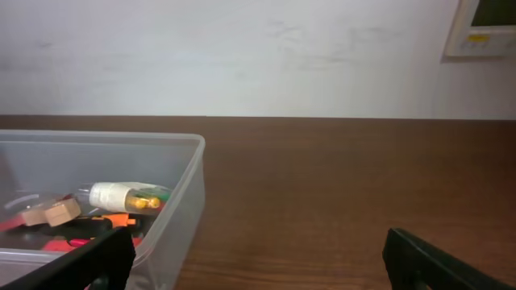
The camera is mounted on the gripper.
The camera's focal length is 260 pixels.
1. Does the end effector need a leftward or rightward shift to align with the container at (52,160)?
(a) right (b) left
b
2. left or right to line up w/ the label at (108,192)?
(a) left (b) right
a
3. tcp to the container at (52,160) along the approach axis, how far
(a) 247 mm (b) 950 mm (c) 484 mm
a
4. what's the forward distance to the label at (108,192) from the fingertips along the gripper's pointing direction
(a) 175 mm (b) 124 mm
a
